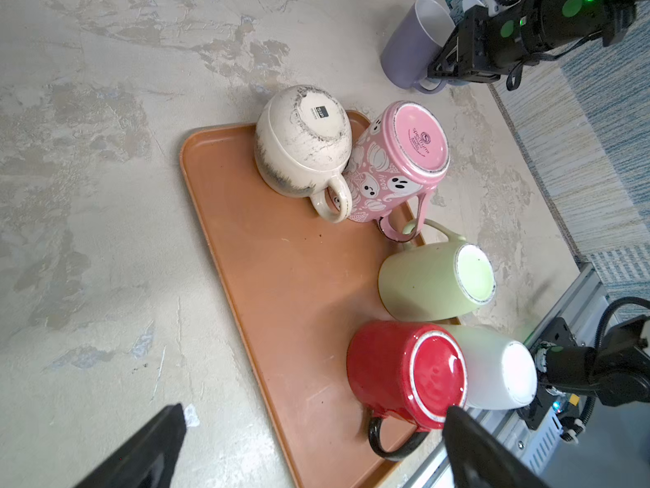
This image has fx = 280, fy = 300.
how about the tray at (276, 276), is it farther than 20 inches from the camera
No
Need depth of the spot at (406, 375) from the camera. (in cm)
23.9
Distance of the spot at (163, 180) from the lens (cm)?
26.7
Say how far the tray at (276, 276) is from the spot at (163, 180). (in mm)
143
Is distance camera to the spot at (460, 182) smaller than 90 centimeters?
Yes
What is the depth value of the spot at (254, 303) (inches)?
10.9
